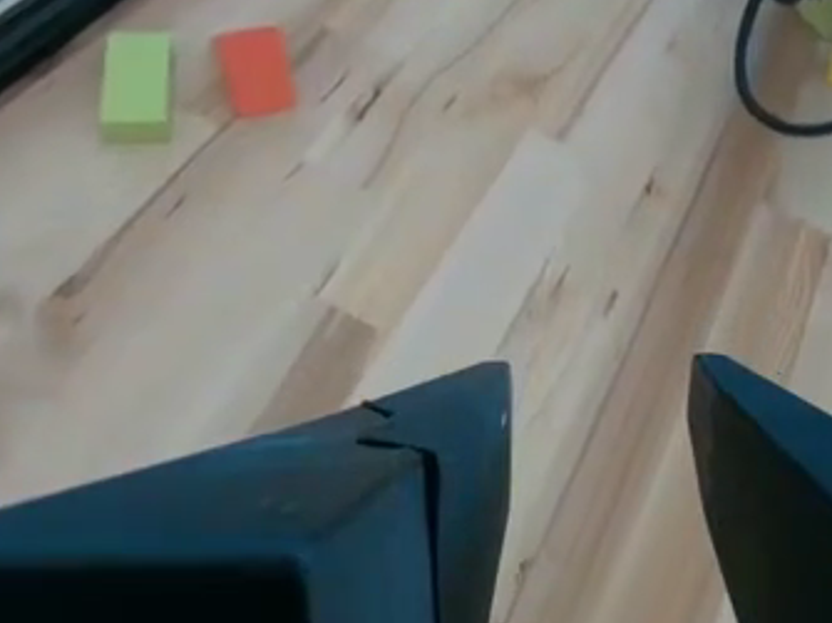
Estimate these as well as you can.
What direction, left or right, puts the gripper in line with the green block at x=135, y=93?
left
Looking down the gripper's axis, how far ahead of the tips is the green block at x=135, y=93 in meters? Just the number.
0.29
